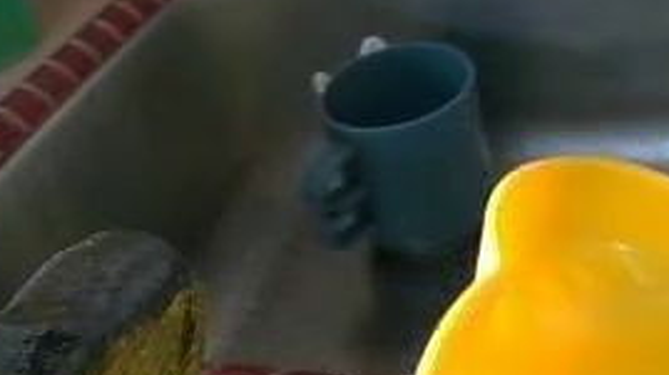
The dark blue mug measures 83 millimeters across.
